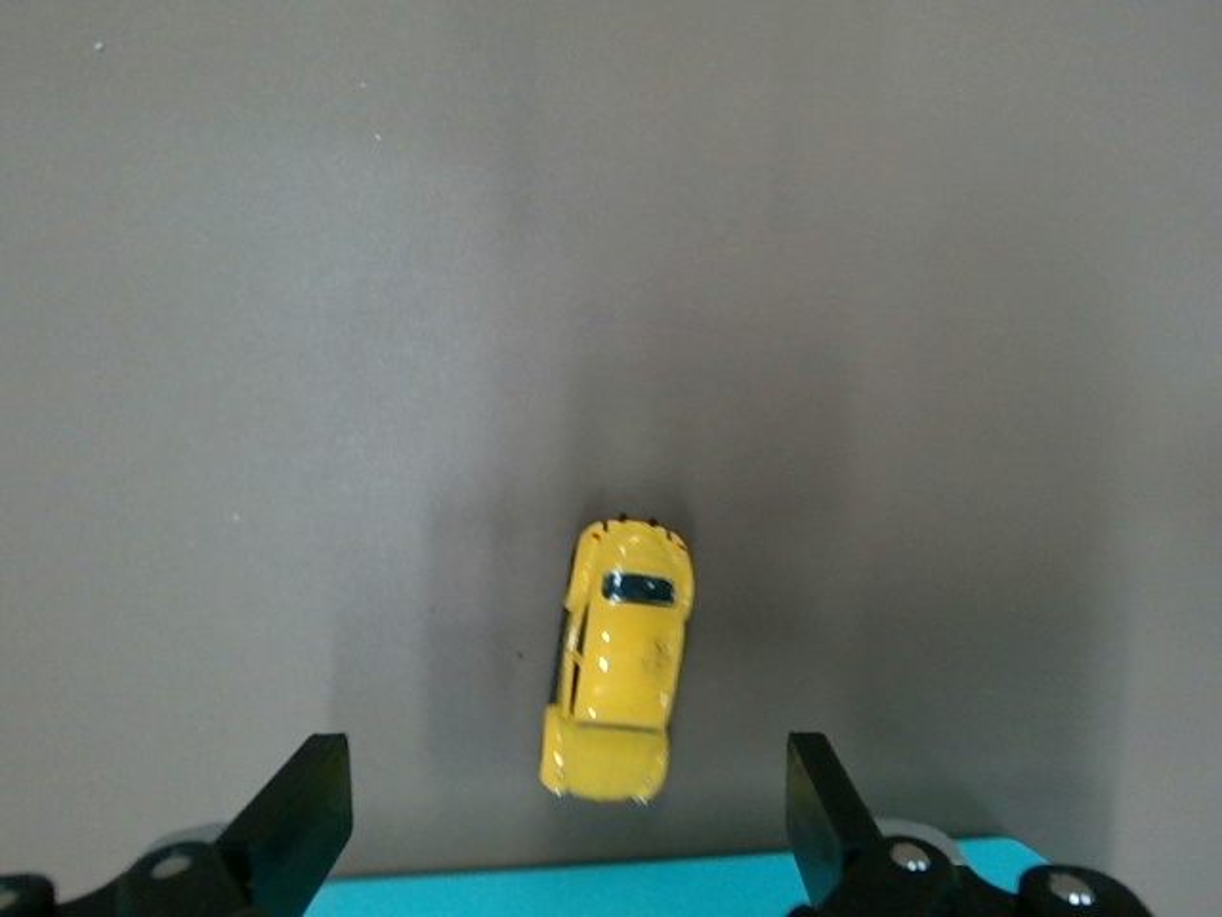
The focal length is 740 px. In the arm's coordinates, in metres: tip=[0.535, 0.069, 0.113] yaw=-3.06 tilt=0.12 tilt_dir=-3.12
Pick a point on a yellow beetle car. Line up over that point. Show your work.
Yellow beetle car: pixel (631, 597)
Spot straight below the gripper: (553, 596)
Offset right in the picture ≈ 0.026 m
Offset up in the picture ≈ 0.008 m
Picture right, in the arm's axes = (cos(yaw), sin(yaw)) = (cos(-3.06), sin(-3.06)) = (-0.997, -0.082)
Picture up, in the arm's axes = (-sin(yaw), cos(yaw)) = (0.082, -0.997)
Move = offset right * picture right + offset up * picture up = 0.026 * (-0.997, -0.082) + 0.008 * (0.082, -0.997) = (-0.025, -0.010) m
New position = tip + move = (0.535, 0.069) + (-0.025, -0.010) = (0.510, 0.059) m
Distance to move = sqrt((-0.025)^2 + (-0.010)^2) = 0.027 m
Lined up to begin with (within 0.02 m)? 0.027 >= 0.02, so no
